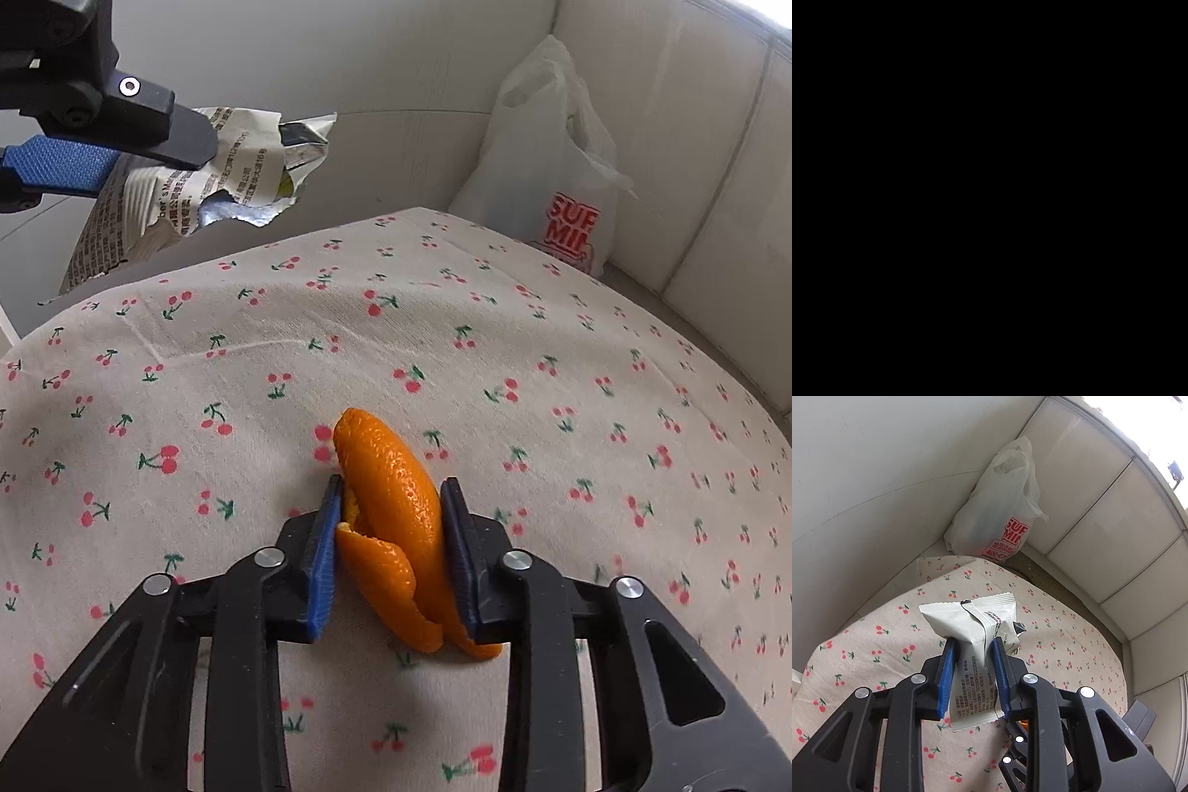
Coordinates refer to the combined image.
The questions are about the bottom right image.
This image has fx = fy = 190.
1. So how far away from us is the white plastic bag at column 996, row 502 in this picture? Answer in a sentence.
Looking through the camera, the white plastic bag at column 996, row 502 is about 21.1in away.
2. What's the length of the vector from the white plastic bag at column 996, row 502 to the cherry-print cloth at column 871, row 639? Answer in a sentence.
The white plastic bag at column 996, row 502 and the cherry-print cloth at column 871, row 639 are 20.6in apart.
3. Depth reading at the cherry-print cloth at column 871, row 639? Answer in a sentence.
The camera is separated from the cherry-print cloth at column 871, row 639 by 6.2in.
